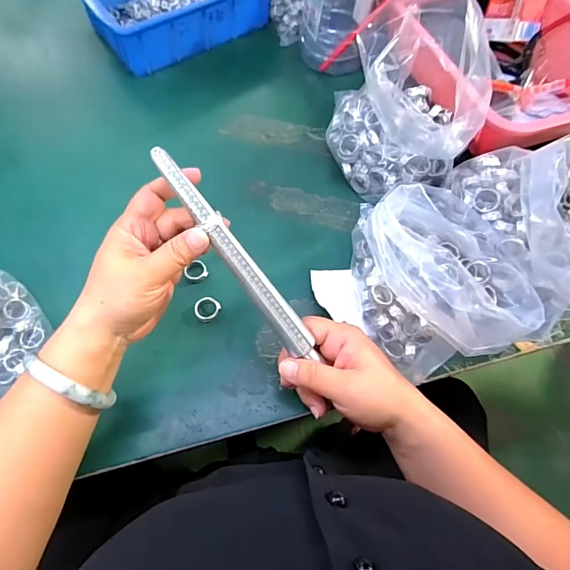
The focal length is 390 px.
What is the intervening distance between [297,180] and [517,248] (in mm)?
234

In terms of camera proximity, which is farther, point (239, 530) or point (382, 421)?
point (382, 421)

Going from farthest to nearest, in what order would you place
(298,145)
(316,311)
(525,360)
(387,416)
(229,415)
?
(525,360)
(298,145)
(316,311)
(229,415)
(387,416)

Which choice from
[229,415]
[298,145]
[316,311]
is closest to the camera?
[229,415]

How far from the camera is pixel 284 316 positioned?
29.8cm

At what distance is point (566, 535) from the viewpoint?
309 mm

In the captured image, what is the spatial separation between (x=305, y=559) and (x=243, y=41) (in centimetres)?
60.1

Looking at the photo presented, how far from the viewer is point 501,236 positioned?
37.6cm

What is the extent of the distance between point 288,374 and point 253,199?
0.722 ft

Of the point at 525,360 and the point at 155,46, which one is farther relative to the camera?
the point at 525,360

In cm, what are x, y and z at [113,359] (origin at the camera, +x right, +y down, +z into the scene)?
(-12.2, 5.3, 27.6)

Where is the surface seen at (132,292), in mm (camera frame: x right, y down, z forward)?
(-102, 5, 258)

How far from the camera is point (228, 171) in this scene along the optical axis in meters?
0.458

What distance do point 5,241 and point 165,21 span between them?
0.330m

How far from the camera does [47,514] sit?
0.261 m

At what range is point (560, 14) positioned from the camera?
1.632 ft

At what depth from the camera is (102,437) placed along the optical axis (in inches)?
13.34

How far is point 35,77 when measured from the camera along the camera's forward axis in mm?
505

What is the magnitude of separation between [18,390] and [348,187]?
1.206 ft

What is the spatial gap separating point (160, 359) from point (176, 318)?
4.2 cm

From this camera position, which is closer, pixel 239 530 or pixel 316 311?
pixel 239 530

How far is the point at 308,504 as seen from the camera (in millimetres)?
220

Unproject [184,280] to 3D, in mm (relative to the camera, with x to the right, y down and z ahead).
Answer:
(-102, -5, 391)
